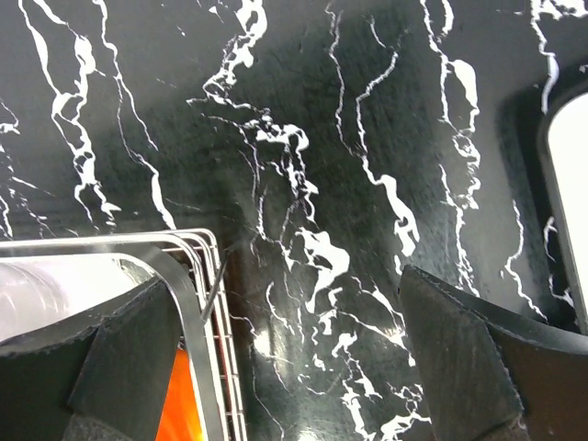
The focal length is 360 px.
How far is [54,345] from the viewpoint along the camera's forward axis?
0.066 metres

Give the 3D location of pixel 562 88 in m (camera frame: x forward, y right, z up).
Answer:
(0.195, 0.145, 0.074)

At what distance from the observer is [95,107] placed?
22.5 cm

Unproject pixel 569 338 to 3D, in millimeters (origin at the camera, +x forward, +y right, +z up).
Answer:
(76, 58, -24)

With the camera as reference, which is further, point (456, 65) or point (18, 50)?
point (18, 50)

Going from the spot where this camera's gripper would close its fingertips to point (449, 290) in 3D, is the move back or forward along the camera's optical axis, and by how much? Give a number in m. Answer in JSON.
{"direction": "back", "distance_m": 0.040}

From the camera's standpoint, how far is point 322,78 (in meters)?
0.207

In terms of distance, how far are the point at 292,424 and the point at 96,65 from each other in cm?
28.0

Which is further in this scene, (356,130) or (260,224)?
(260,224)

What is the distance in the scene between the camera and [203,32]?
0.207 meters

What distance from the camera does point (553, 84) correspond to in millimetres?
194

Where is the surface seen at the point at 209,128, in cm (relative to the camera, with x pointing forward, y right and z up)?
(22.1, -5.4, 5.9)

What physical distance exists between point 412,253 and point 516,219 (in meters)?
0.064

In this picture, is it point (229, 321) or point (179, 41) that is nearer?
point (179, 41)

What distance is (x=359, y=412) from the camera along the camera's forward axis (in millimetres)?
260

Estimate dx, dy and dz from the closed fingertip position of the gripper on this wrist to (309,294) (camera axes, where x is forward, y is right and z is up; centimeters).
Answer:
(9.2, 0.9, -2.7)

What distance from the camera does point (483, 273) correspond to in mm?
224

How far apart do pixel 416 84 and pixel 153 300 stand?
17.8cm

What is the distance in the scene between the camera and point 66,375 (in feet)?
0.215

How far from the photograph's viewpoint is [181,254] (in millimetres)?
244

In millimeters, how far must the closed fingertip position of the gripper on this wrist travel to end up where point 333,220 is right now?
84

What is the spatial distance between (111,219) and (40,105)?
84 mm

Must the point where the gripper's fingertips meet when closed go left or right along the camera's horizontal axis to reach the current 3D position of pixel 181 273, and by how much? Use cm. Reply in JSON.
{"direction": "left", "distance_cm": 4.0}

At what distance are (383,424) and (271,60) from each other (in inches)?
10.20

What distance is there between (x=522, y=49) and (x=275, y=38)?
0.135 meters
